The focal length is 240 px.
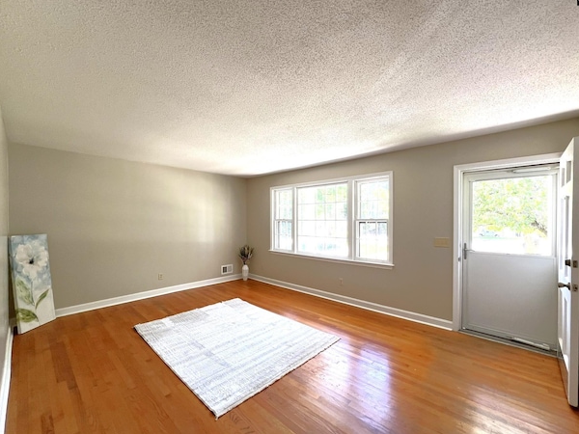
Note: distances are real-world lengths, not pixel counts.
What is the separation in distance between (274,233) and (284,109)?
3530 mm

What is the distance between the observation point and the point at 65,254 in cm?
374

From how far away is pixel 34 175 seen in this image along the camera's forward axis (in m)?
3.53

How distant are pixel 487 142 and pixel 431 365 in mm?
2541

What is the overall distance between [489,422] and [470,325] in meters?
1.62

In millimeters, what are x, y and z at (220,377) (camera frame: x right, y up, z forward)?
(-606, -1425, 2152)

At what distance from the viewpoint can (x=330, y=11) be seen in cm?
119

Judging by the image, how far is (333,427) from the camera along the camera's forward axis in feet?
5.23

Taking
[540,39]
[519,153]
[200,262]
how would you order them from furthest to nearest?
[200,262] > [519,153] > [540,39]

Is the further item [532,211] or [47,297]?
[47,297]

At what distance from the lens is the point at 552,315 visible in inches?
96.8

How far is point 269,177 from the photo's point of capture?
552cm

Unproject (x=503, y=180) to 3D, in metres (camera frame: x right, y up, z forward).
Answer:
(2.51, 0.42, 2.79)

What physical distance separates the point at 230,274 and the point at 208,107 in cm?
426

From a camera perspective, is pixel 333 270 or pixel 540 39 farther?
pixel 333 270

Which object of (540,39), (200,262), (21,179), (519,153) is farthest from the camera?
(200,262)

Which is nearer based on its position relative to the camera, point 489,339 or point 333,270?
point 489,339

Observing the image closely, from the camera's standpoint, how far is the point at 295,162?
14.2 ft

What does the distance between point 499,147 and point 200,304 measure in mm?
4706

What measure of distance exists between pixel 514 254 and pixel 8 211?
20.2ft

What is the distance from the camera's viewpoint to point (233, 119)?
250cm

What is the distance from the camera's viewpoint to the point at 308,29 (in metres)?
1.31

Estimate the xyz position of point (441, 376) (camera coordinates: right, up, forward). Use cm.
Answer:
(136, -142, 210)
